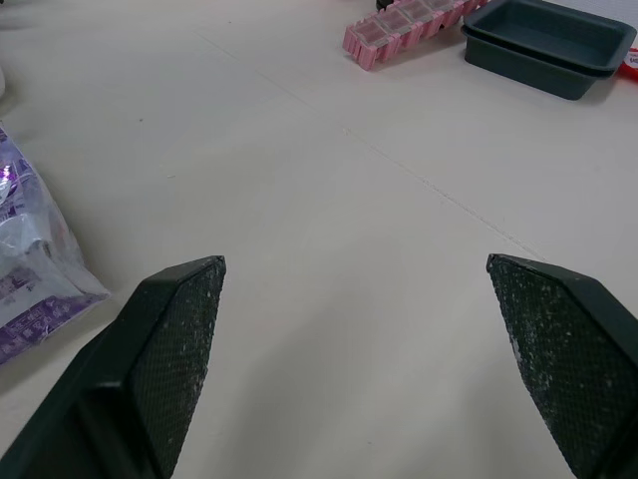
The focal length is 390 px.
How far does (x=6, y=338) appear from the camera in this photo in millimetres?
131

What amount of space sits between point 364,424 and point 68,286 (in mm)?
112

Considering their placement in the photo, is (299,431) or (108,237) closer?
(299,431)

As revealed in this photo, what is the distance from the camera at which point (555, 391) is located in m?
0.074

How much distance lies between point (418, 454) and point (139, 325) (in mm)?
101

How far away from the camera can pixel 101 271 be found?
0.164 metres

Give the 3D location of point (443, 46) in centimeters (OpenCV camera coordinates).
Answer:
(11.0, -17.6, 34.8)

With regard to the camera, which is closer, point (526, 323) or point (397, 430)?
point (526, 323)

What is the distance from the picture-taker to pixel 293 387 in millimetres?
135

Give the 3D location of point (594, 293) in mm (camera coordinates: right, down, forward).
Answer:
(50, 9, 70)

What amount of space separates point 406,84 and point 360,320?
0.213 m

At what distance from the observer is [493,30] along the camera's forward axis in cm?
34.7

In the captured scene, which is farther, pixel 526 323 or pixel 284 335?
pixel 284 335

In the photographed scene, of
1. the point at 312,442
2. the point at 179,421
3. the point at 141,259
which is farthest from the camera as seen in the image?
the point at 141,259

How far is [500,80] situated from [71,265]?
330 millimetres

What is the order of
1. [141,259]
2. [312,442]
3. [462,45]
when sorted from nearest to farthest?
[312,442] → [141,259] → [462,45]

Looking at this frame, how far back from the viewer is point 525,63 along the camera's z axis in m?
0.301

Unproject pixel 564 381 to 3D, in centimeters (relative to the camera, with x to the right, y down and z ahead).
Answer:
(4.5, 2.6, 7.1)

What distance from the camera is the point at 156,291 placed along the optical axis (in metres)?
0.071

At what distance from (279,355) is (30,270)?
0.287ft

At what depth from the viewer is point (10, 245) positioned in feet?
0.397

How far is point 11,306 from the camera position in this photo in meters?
0.128

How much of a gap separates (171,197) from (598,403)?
0.185m
